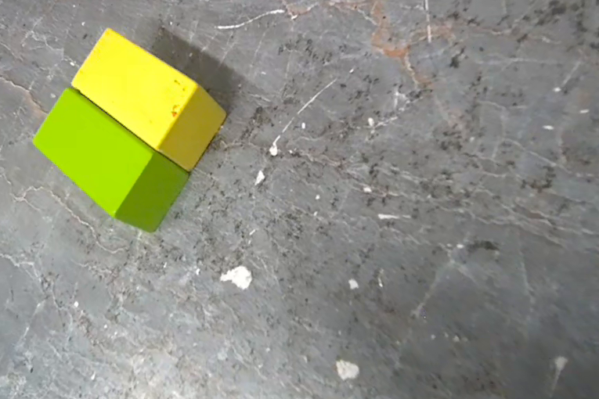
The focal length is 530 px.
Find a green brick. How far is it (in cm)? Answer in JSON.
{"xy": [123, 174], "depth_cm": 20.6}
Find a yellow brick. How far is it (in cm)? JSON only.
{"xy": [138, 88], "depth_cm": 21.5}
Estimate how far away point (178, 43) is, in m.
0.252
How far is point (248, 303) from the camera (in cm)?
20.2
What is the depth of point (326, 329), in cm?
18.8
